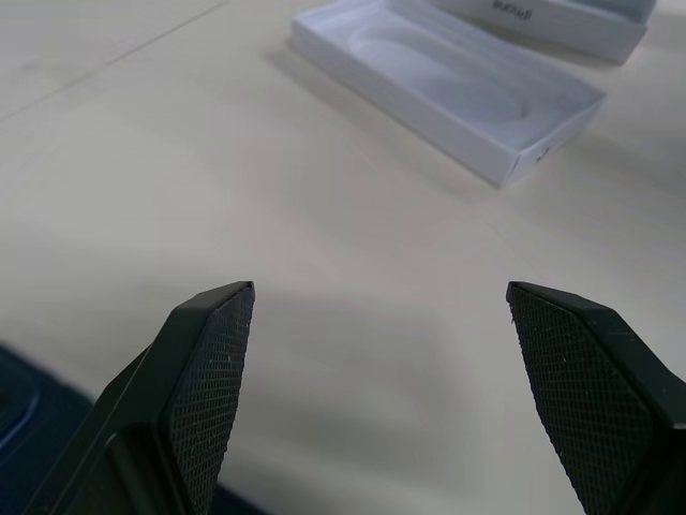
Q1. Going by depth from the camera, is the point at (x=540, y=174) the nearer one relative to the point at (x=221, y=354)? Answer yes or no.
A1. No

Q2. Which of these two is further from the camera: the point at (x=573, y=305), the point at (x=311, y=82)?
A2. The point at (x=311, y=82)

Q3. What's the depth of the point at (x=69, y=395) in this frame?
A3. 13 cm

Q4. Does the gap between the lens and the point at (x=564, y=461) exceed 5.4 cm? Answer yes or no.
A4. Yes

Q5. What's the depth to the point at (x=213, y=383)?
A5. 7 cm

